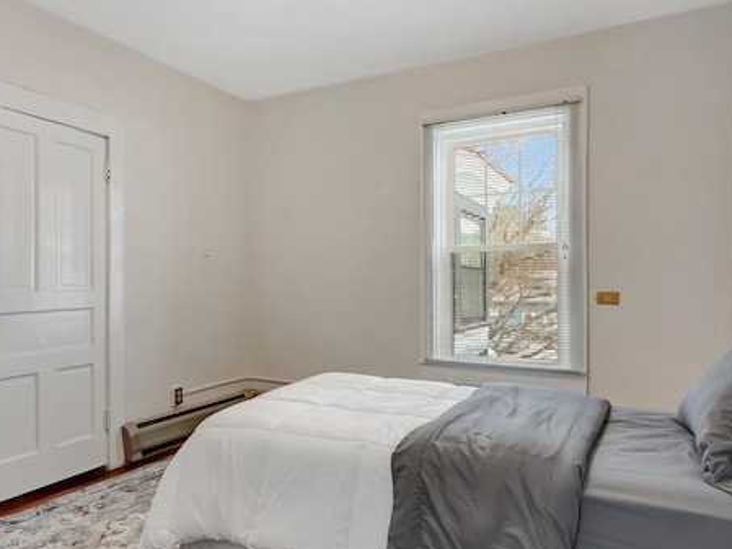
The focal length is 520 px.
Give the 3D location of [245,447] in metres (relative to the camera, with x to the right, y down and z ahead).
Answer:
(-0.40, 0.58, 1.74)

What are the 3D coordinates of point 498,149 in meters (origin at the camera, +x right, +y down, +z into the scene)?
(0.87, -0.82, 3.44)

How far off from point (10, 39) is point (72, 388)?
6.26 feet

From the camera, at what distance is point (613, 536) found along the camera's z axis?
1.24m

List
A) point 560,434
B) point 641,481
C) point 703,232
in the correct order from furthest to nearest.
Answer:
point 703,232
point 560,434
point 641,481

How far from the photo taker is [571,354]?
10.3 feet

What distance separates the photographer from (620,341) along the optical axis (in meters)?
3.01

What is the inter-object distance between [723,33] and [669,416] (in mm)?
2182

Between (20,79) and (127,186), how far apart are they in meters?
0.79

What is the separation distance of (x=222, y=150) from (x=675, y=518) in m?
3.79

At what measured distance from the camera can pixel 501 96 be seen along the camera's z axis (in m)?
3.38

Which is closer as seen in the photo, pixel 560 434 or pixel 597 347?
pixel 560 434

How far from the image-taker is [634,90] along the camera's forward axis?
301cm

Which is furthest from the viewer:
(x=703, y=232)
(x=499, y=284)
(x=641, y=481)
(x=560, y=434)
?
(x=499, y=284)

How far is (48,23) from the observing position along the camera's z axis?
296cm

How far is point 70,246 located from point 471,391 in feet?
7.88

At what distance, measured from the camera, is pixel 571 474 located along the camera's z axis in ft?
4.28

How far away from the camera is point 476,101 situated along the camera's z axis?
346 centimetres

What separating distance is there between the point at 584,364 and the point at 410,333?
1.15 meters

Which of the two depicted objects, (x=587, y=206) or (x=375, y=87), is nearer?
(x=587, y=206)

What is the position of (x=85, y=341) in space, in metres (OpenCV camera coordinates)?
(-1.67, 0.40, 3.13)

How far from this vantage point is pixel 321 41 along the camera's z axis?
10.9ft

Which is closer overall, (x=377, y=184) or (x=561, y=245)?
(x=561, y=245)
